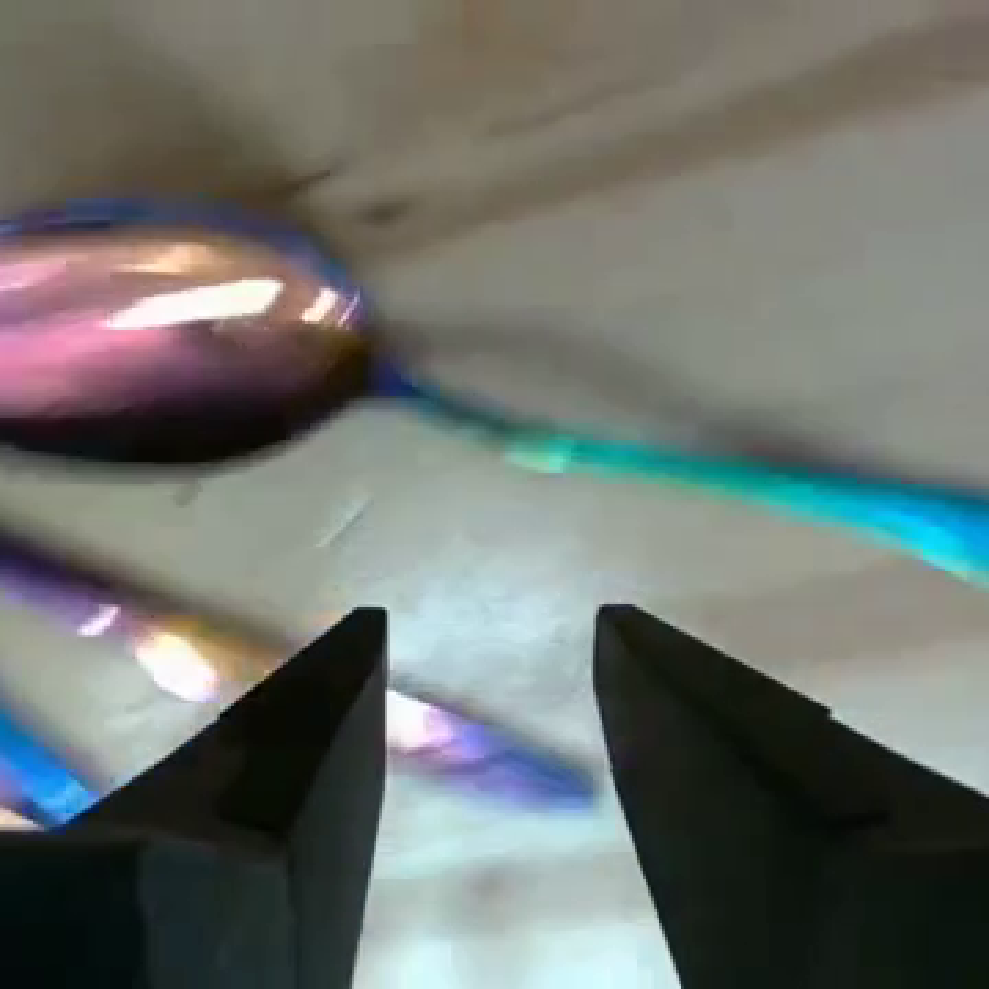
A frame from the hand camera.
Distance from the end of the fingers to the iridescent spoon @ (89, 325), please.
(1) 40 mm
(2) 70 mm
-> (2)
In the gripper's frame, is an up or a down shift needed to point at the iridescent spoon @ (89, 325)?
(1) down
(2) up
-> (2)
